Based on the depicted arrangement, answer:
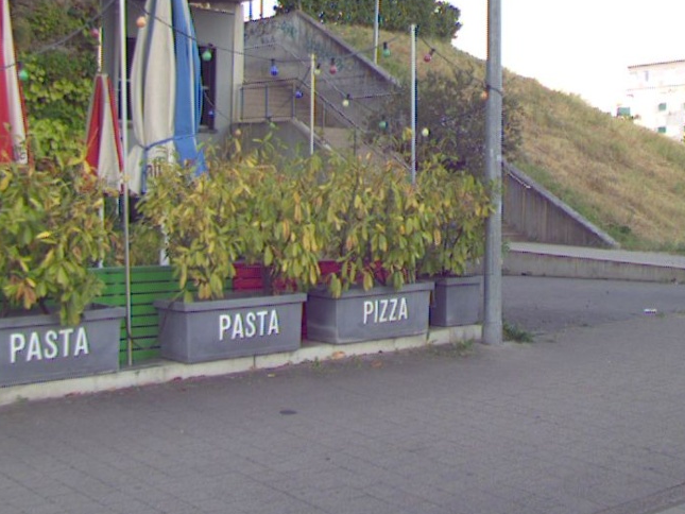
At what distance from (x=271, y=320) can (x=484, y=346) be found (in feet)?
6.27

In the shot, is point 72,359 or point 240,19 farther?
point 240,19

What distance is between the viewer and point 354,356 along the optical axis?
26.8 feet

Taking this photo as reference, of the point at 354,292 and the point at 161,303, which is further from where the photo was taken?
the point at 354,292

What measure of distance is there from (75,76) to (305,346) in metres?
14.9

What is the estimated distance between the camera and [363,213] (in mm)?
8469

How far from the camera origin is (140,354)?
767 cm

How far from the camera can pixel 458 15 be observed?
103 feet

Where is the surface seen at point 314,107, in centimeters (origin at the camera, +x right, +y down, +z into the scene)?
(-67, -365, 2659)

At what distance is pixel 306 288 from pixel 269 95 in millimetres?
15627

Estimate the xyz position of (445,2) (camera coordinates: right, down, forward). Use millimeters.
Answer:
(3119, -7359, 31164)

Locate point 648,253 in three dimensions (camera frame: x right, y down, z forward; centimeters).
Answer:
(521, -7, 1771)

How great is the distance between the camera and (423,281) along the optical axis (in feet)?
28.3

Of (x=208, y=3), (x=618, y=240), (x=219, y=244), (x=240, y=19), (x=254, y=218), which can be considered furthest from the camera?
(x=240, y=19)

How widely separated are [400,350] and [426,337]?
1.70 feet

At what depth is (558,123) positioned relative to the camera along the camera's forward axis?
88.7ft

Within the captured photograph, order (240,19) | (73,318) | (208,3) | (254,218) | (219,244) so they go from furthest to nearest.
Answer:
(240,19) > (208,3) > (254,218) > (219,244) > (73,318)

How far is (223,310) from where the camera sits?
7502mm

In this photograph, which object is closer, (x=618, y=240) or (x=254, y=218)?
(x=254, y=218)

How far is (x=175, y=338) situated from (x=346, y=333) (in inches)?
54.4

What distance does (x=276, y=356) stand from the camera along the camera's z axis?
25.9ft

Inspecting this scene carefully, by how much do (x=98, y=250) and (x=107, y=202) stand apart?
0.33m

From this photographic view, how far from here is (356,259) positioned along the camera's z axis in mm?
8476
